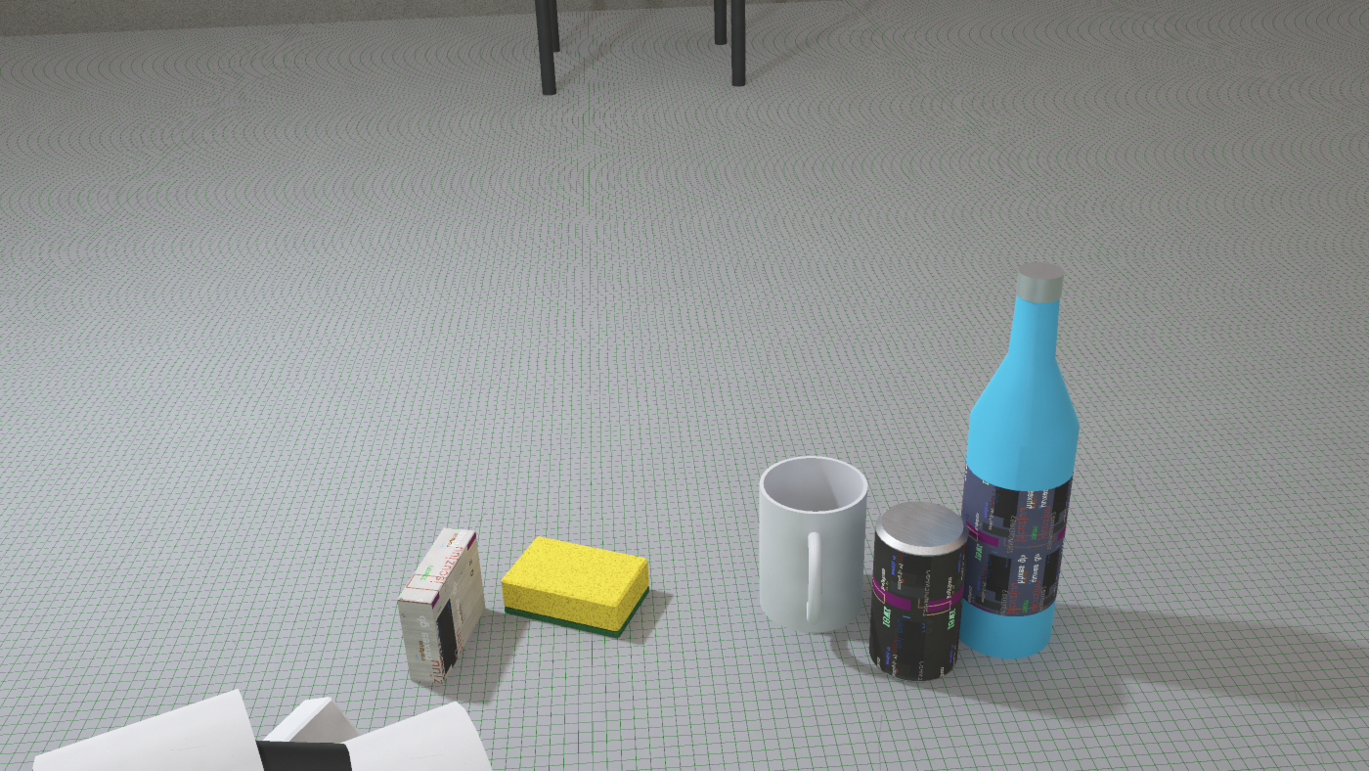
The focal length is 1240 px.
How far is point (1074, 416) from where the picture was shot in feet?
2.845

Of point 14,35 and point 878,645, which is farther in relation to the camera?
point 14,35

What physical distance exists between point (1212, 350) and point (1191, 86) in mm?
1193

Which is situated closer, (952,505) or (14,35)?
(952,505)

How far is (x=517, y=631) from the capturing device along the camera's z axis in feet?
3.227

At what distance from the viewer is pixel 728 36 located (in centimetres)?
288.9

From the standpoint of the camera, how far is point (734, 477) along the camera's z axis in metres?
1.177

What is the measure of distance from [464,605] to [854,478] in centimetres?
32.0

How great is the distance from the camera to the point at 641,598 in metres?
1.008

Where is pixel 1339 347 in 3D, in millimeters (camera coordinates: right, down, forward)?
(731, -42, 1382)

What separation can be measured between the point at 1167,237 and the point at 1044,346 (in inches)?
37.87

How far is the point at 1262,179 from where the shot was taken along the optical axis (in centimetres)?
189.0

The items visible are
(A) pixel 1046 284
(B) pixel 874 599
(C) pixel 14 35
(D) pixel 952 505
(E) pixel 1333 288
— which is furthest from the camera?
(C) pixel 14 35

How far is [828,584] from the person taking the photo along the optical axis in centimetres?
95.1

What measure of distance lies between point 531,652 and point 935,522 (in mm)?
326

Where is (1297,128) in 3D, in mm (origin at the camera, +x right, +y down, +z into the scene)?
(1048, -439, 2117)

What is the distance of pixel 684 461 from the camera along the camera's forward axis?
1207mm
